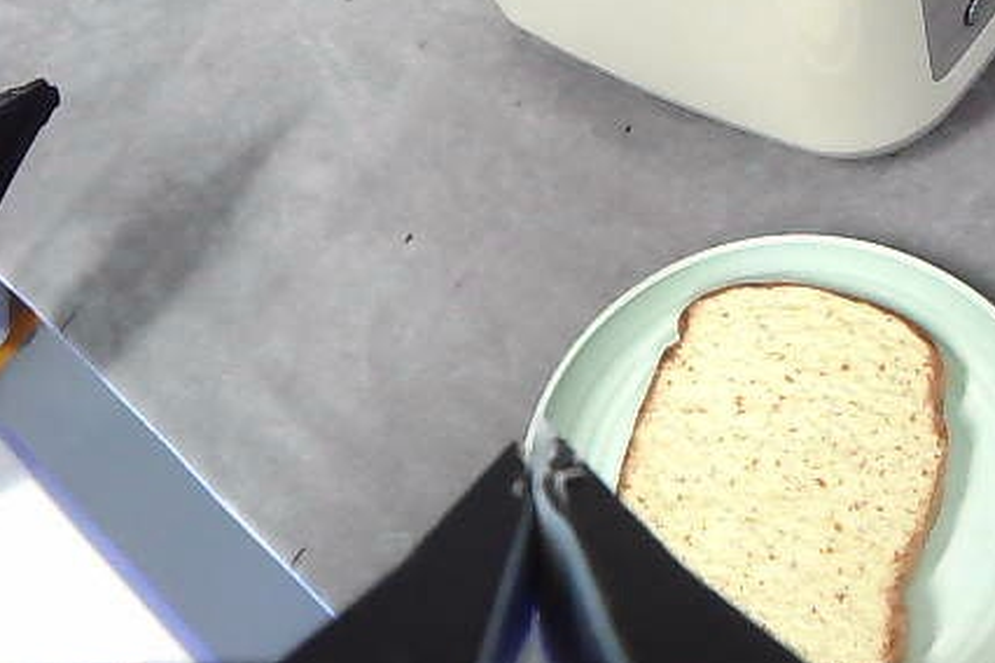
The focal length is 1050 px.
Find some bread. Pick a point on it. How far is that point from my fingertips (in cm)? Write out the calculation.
Where the fingertips would meet: at (547, 517), depth: about 12.3 cm
Bread: at (788, 444), depth: about 38.3 cm
Forward = object depth - fingertip depth = 38.3 - 12.3 = 26.0 cm
Right of the fingertips: about 8.9 cm
Down from the fingertips: about 3.6 cm
Straight-line distance = sqrt(forward^2 + right^2 + down^2) = sqrt(26.0^2 + 8.9^2 + 3.6^2) = 27.7 cm
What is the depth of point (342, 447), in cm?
48.6
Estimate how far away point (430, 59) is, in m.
0.576
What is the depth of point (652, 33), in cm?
43.3
